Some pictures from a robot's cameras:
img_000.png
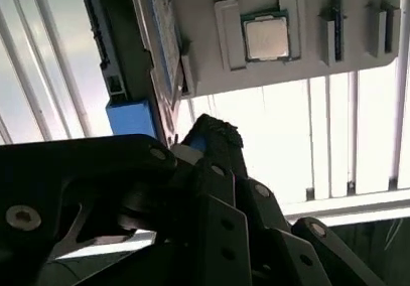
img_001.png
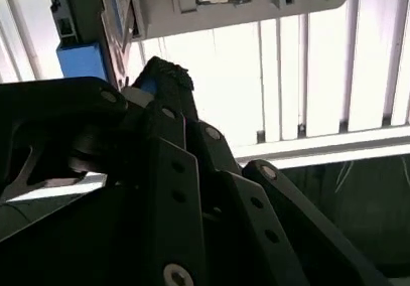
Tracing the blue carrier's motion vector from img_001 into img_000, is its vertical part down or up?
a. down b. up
a
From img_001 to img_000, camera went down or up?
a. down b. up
b
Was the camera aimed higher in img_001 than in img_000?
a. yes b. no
b
